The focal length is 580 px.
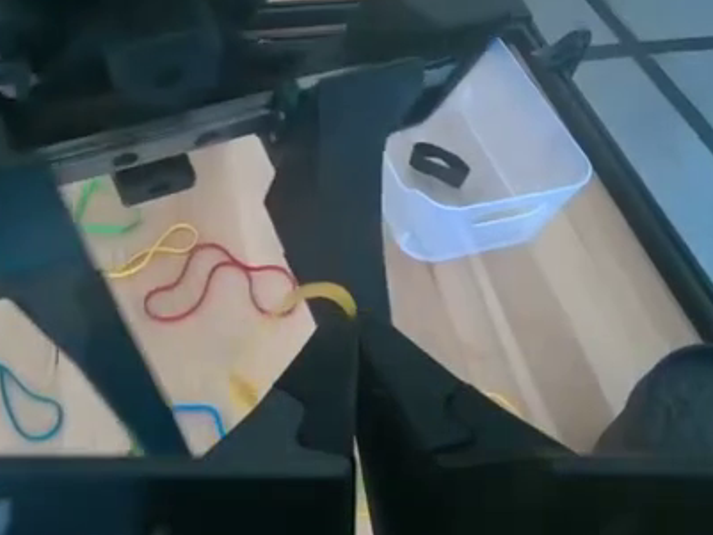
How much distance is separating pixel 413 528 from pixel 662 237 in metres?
0.512

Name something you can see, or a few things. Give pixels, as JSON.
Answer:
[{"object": "black band", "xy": [438, 164]}]

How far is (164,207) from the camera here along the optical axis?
46.6cm

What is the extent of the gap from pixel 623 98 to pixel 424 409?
218.7 cm

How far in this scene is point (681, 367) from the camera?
14.19 inches

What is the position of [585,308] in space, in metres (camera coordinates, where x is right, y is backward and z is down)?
(0.178, -0.482, 0.032)

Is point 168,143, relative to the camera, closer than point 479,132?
Yes

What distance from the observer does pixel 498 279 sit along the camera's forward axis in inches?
19.00

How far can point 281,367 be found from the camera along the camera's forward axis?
1.348 feet

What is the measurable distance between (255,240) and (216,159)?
0.095 metres

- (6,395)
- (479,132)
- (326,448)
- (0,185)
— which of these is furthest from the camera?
(479,132)

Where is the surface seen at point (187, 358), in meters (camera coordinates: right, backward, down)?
(-0.120, -0.401, 0.064)

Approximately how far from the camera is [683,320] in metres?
0.491

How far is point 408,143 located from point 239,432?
508mm

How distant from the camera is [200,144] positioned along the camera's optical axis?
14.1 cm

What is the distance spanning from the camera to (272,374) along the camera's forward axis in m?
0.407

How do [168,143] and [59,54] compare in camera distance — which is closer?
[59,54]

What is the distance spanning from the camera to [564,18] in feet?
7.224
